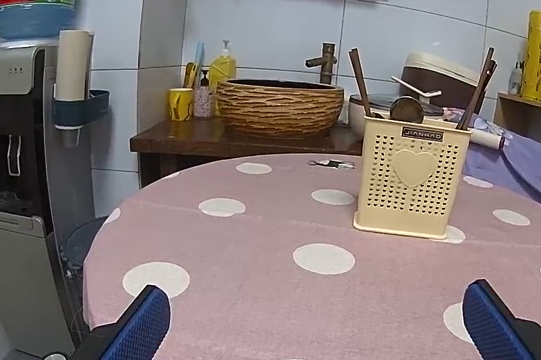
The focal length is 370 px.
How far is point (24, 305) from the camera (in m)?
0.767
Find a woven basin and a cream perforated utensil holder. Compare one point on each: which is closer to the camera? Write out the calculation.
Woven basin: pixel (257, 106), depth ≈ 92.1 cm
Cream perforated utensil holder: pixel (412, 165), depth ≈ 45.6 cm
Compare the depths: 45.6 < 92.1
Answer: cream perforated utensil holder
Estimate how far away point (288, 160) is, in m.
0.805
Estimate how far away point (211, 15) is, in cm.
121.7
